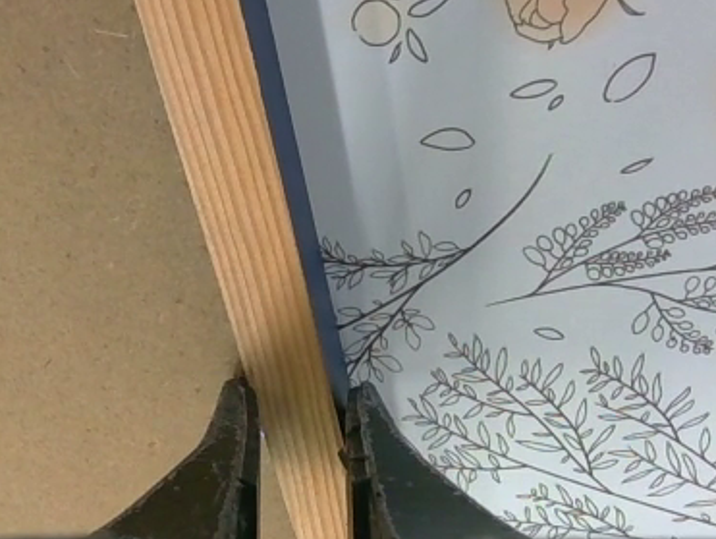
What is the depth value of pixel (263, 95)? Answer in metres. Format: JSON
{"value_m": 0.125}

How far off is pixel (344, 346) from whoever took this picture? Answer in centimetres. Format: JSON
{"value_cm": 15.5}

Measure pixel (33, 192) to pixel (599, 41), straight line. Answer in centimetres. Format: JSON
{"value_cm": 10.5}

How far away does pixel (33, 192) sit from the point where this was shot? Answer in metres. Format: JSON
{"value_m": 0.143}

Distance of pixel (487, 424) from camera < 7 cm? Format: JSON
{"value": false}

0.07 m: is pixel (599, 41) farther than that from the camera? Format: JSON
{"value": true}

